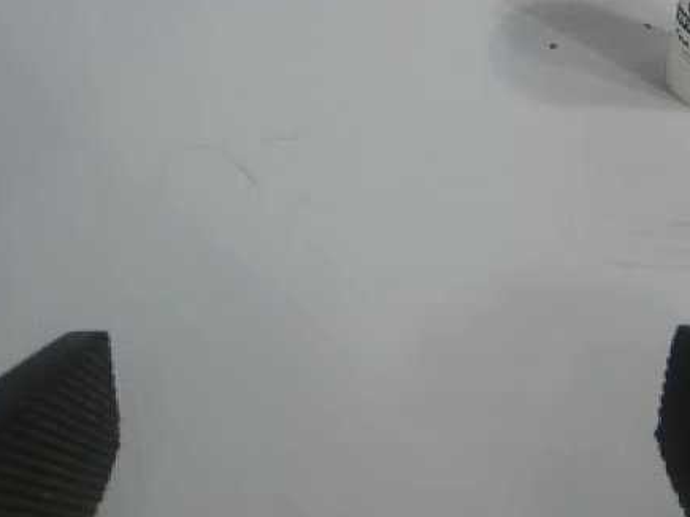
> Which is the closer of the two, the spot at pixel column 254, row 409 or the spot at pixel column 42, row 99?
The spot at pixel column 254, row 409.
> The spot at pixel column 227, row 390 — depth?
38.6 cm.
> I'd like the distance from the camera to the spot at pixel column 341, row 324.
39.8 cm.
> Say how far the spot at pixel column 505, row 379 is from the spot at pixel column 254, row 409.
11.4 cm.
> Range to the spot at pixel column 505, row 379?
37.7 cm.
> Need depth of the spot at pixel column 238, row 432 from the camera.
37.6 cm.
